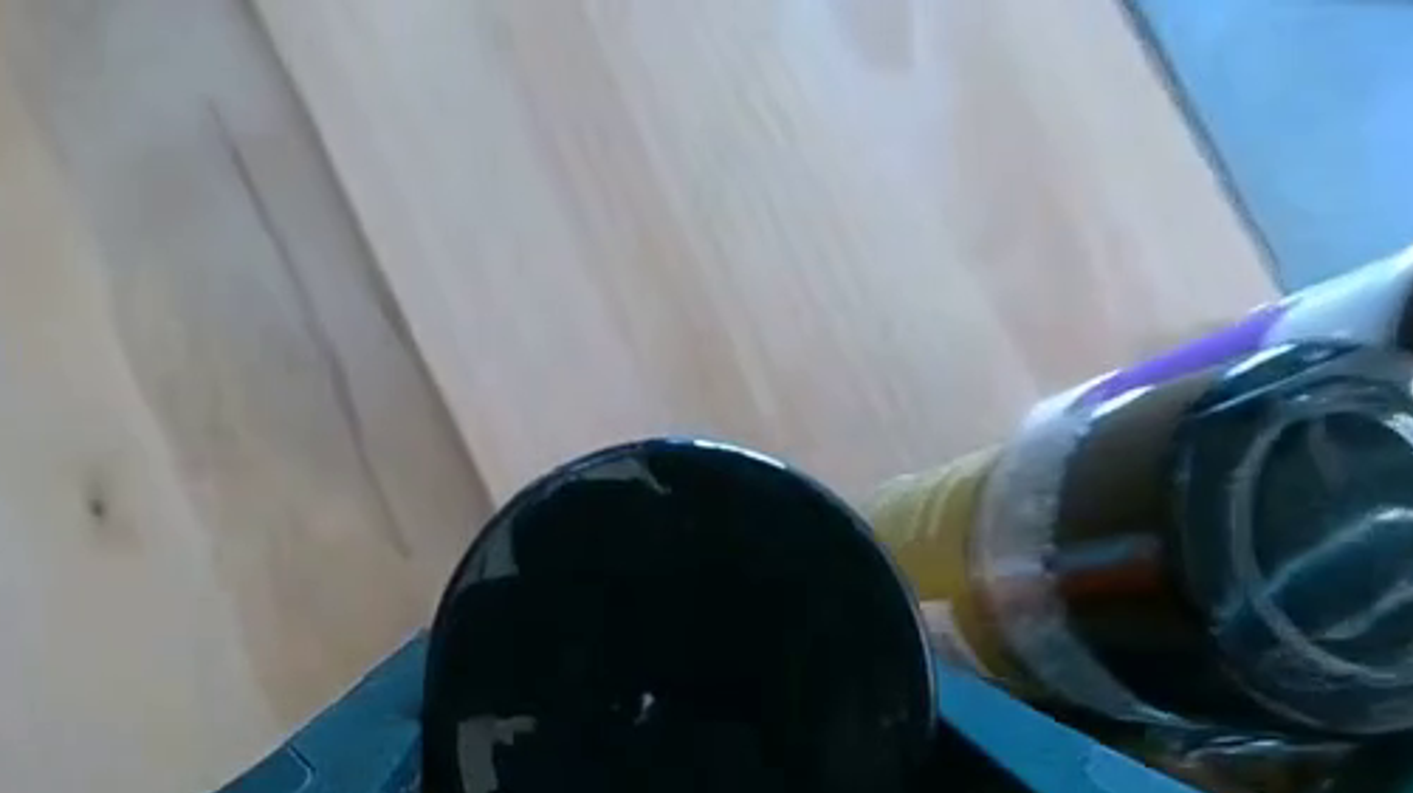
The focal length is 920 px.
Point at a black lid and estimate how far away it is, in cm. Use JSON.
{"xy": [681, 678], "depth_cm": 7.8}
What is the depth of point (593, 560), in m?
0.078
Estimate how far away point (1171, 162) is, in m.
0.222
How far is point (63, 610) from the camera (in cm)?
22.2
